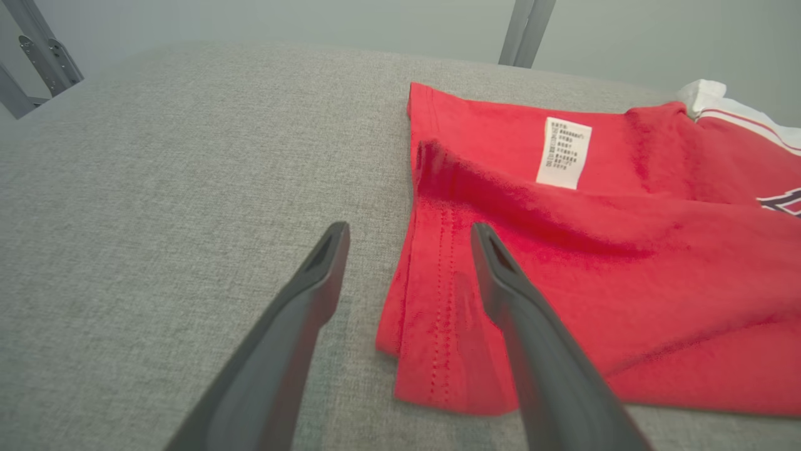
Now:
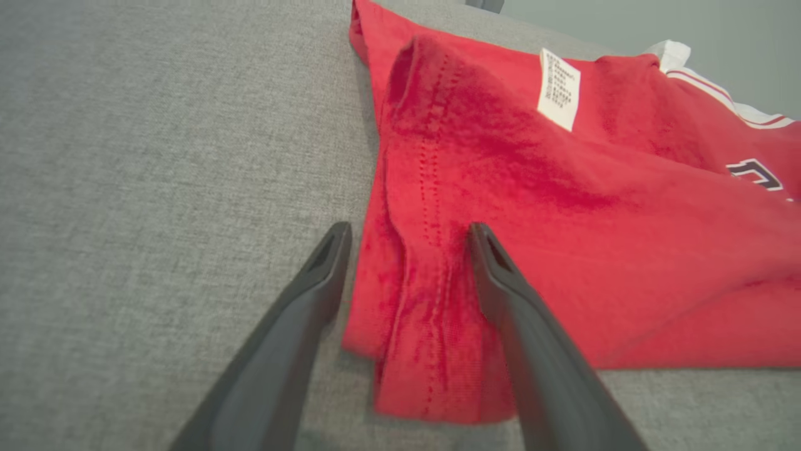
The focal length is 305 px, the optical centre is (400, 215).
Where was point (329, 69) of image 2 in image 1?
[395, 146]
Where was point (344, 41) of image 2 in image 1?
[404, 120]
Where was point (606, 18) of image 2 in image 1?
[644, 49]
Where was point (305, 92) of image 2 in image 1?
[379, 167]
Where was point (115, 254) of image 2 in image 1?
[262, 300]
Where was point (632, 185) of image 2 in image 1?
[664, 229]
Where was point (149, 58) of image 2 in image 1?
[264, 150]
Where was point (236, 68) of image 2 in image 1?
[326, 153]
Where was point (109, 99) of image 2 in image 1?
[242, 185]
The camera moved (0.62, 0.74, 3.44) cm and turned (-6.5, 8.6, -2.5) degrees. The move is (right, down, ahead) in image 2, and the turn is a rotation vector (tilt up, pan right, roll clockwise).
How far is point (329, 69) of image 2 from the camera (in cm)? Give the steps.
In image 1: (395, 146)
Lens distortion: small
Corrected for the turn = (395, 146) rotated by (6.5, -8.6, 2.5) degrees = (352, 106)
Shift in y = 106 - 69 = 37 px
Pixels from centre = 106 - 215 = -109 px
Depth = (focal length · move down - pixels from centre · move ahead) / shift = (305 · 0.74 - (-109) · 3.44) / 37 = (225.7 - (-374.96)) / 37 = 600.66 / 37 = 16.2 cm
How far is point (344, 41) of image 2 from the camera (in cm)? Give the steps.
In image 1: (404, 120)
Lens distortion: small
Corrected for the turn = (404, 120) rotated by (6.5, -8.6, 2.5) degrees = (362, 79)
Shift in y = 79 - 41 = 38 px
Pixels from centre = 79 - 215 = -136 px
Depth = (focal length · move down - pixels from centre · move ahead) / shift = (305 · 0.74 - (-136) · 3.44) / 38 = (225.7 - (-467.84)) / 38 = 693.54 / 38 = 18.3 cm
